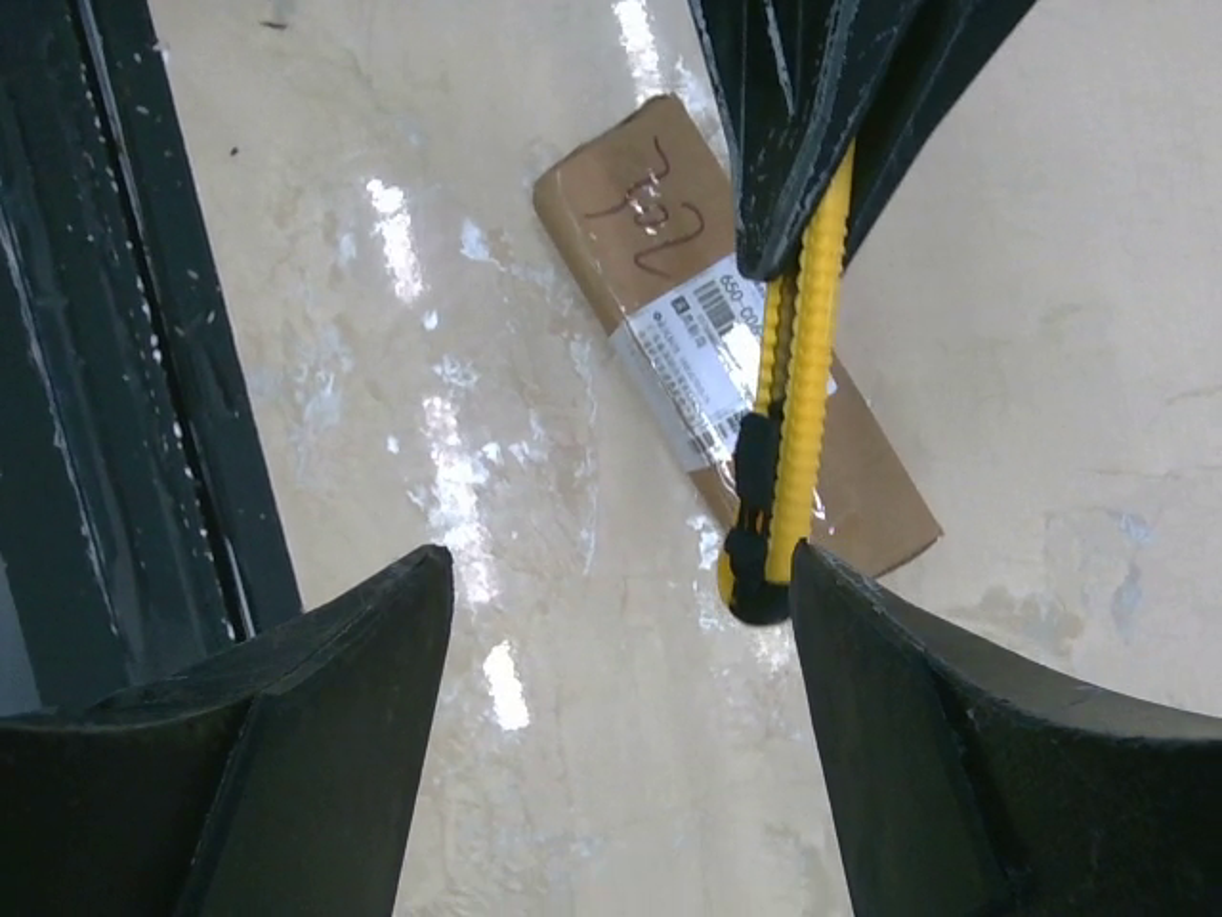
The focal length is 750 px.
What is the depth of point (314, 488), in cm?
41.0
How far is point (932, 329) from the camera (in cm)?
39.9
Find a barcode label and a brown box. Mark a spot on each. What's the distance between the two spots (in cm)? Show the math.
Barcode label: pixel (711, 297), depth ≈ 33.0 cm
Brown box: pixel (634, 209), depth ≈ 32.8 cm
Gap in the image plane ≈ 5.1 cm
Depth gap = 33.0 − 32.8 = 0.2 cm
Distance = √(gap in the image plane² + depth gap²) = √(5.1² + 0.2²) = 5.1 cm
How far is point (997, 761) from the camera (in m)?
0.07
